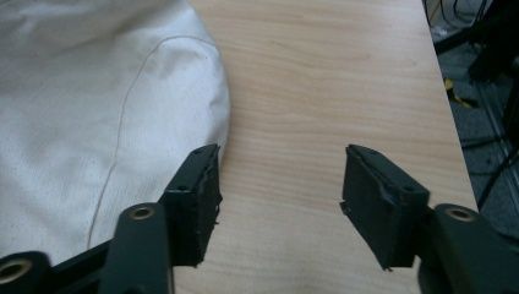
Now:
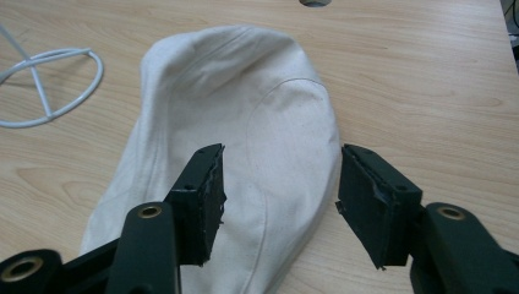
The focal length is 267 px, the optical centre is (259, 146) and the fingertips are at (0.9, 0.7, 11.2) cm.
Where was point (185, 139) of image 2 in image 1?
[5, 107]
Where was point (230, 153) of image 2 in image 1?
[96, 129]
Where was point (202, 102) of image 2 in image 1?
[42, 63]
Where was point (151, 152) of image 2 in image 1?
out of view
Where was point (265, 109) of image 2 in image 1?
[148, 78]
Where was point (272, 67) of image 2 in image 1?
[151, 27]
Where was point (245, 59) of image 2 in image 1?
[101, 8]
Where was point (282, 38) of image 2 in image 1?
out of view
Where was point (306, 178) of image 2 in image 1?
[181, 149]
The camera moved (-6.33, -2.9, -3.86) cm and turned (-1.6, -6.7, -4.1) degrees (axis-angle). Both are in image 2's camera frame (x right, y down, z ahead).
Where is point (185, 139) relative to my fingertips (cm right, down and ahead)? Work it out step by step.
Match in image 1: (5, 107)
Lens distortion: small
Corrected for the turn = (5, 107) rotated by (1.6, 6.7, 4.1) degrees = (61, 88)
Parallax in x = 61 - 185 = -124 px
Pixels from centre = 61 - 259 = -198 px
Depth = (focal length · move right - pixels from centre · move ahead) / parallax = (267 · (-6.33) - (-198) · (-3.86)) / (-124) = (-1690.11 - 764.28) / (-124) = -2454.39 / (-124) = 19.8 cm
Right of the camera = (x - centre x) · depth / focal length = (185 - 259) · 19.8 / 267 = -5.5 cm
Down from the camera = (y - centre y) · depth / focal length = (139 - 146) · 19.8 / 267 = -0.5 cm
Offset = (right, down, depth) - fingertips = (-5.5, -0.5, 19.8) - (0.9, 0.7, 11.2) = (-6.4, -1.2, 8.6) cm
Between the fingers? no
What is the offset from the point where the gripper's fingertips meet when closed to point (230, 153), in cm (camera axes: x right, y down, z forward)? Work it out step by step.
Match in image 1: (96, 129)
Lens distortion: small
Corrected for the turn = (96, 129) rotated by (1.6, 6.7, 4.1) degrees = (138, 113)
Parallax in x = 138 - 230 = -92 px
Pixels from centre = 138 - 259 = -121 px
Depth = (focal length · move right - pixels from centre · move ahead) / parallax = (267 · (-6.33) - (-121) · (-3.86)) / (-92) = (-1690.11 - 467.06) / (-92) = -2157.17 / (-92) = 23.4 cm
Right of the camera = (x - centre x) · depth / focal length = (230 - 259) · 23.4 / 267 = -2.5 cm
Down from the camera = (y - centre y) · depth / focal length = (153 - 146) · 23.4 / 267 = 0.6 cm
Offset = (right, down, depth) - fingertips = (-2.5, 0.6, 23.4) - (0.9, 0.7, 11.2) = (-3.4, -0.1, 12.2) cm
Between the fingers? no
